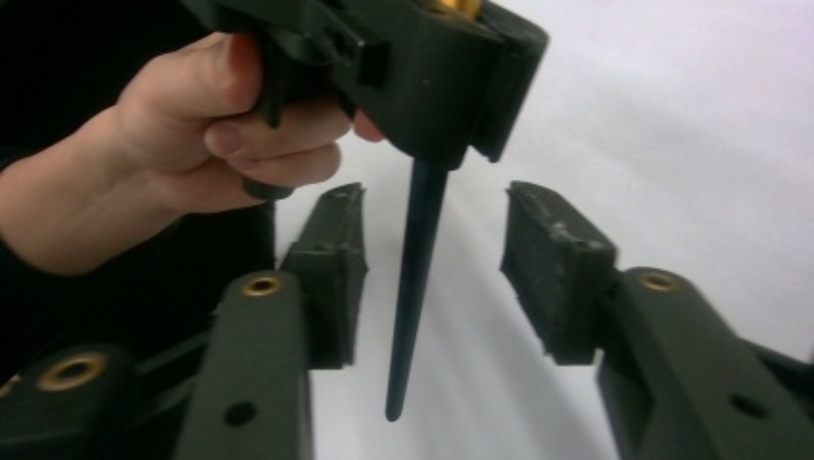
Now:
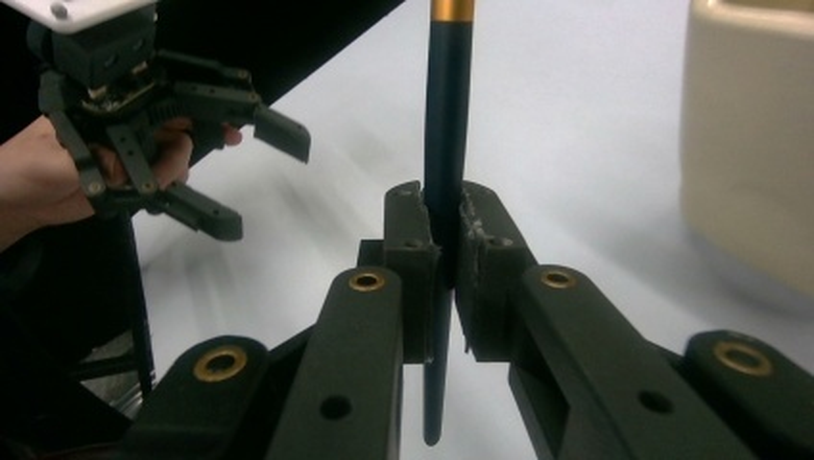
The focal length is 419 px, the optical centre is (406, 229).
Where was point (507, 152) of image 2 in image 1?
[722, 81]
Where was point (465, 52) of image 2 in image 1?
moved
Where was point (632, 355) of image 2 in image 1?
on the gripper
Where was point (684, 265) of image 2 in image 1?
out of view
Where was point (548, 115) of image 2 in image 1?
[790, 28]
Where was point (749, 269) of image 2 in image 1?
out of view
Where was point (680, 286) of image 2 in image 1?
out of view
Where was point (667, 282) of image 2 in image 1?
out of view
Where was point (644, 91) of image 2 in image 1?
out of view
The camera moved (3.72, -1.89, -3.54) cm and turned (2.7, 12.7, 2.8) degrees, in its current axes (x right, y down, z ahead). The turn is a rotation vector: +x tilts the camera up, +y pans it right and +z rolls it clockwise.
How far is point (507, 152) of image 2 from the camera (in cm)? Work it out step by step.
In image 1: (722, 81)
Lens distortion: small
Corrected for the turn = (722, 81) rotated by (-2.7, -12.7, -2.8) degrees = (586, 108)
Shift in x = 586 − 507 = 79 px
Pixels from centre = 586 − 406 = 180 px
Depth = (focal length × move right − pixels from centre × move ahead) ÷ shift = (419 × 3.72 − 180 × (-3.54)) ÷ 79 = (1558.68 − (-637.2)) ÷ 79 = 2195.88 ÷ 79 = 27.8 cm
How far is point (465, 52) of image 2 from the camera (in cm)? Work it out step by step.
In image 1: it moved, so can't triangulate
Estimated depth ≈ 8.6 cm
